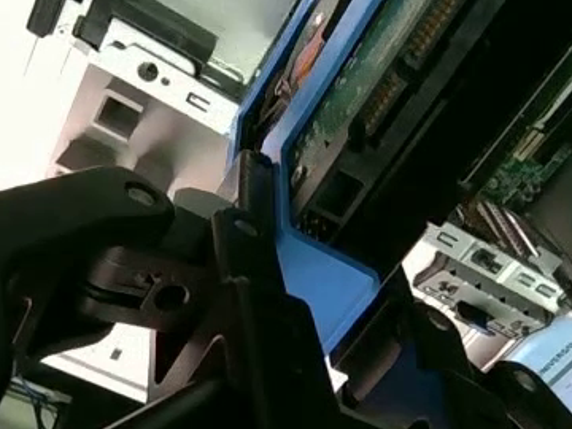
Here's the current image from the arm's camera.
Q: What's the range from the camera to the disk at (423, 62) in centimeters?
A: 12.5 centimetres
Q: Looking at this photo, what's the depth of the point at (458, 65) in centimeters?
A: 12.3 centimetres
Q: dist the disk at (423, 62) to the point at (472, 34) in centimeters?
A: 1.0 centimetres
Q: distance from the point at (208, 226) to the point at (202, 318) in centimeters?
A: 2.2 centimetres
